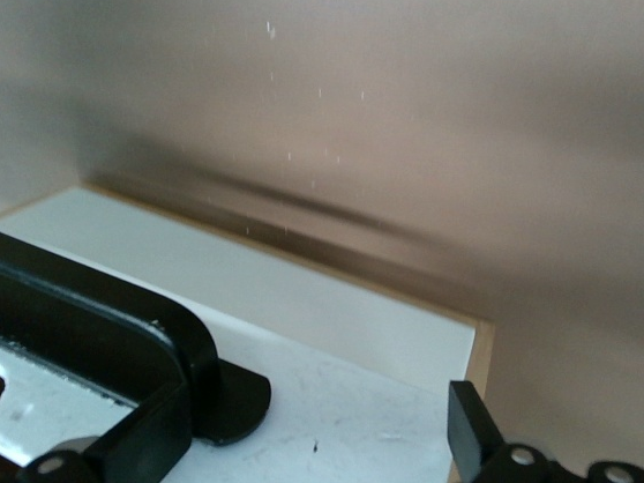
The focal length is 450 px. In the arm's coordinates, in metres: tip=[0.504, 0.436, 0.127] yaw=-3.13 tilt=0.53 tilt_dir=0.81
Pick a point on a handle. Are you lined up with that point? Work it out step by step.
Handle: at (83, 318)
Spot straight below the gripper: (410, 234)
Gap right in the image ≈ -0.085 m
Gap up in the image ≈ 0.025 m (measured in the arm's xy plane; from this camera angle, the point appears below the landing spot)
Image right, in the arm's axes = (cos(yaw), sin(yaw)) = (cos(-3.13), sin(-3.13)) = (-1.000, -0.012)
Image up, in the arm's axes = (-sin(yaw), cos(yaw)) = (0.012, -1.000)
Move = gap right · image right + gap up · image up = -0.085 · (-1.000, -0.012) + 0.025 · (0.012, -1.000) = (0.085, -0.024) m
Goal = tip + move = (0.504, 0.436) + (0.085, -0.024) = (0.589, 0.412) m
Distance to move = √(0.085² + (-0.024)²) = 0.088 m
Lined up (within 0.02 m)? 0.088 ≥ 0.02, so no
